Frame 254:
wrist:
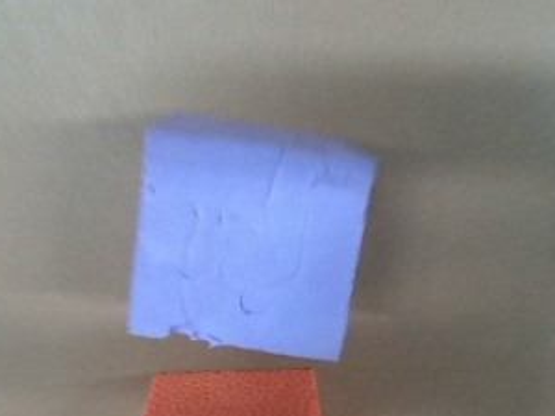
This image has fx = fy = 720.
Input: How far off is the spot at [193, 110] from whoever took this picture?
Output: The spot at [193, 110] sits about 248 millimeters away.
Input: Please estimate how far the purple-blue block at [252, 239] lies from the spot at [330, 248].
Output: Approximately 22 millimeters.
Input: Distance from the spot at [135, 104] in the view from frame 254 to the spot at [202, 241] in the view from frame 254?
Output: Just about 73 millimeters.
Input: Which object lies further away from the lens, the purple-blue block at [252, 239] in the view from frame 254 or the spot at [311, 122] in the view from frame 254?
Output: The spot at [311, 122] in the view from frame 254 is further away.
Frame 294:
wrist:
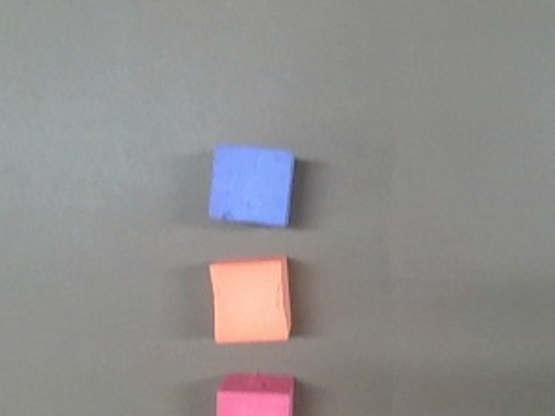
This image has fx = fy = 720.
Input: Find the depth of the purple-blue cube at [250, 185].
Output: The purple-blue cube at [250, 185] sits about 570 millimeters away.
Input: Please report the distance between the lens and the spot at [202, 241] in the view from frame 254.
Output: Somewhere near 196 millimeters.
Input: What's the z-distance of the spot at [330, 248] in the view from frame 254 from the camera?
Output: Depth: 198 millimeters.
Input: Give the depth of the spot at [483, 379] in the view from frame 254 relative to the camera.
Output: Somewhere near 271 millimeters.
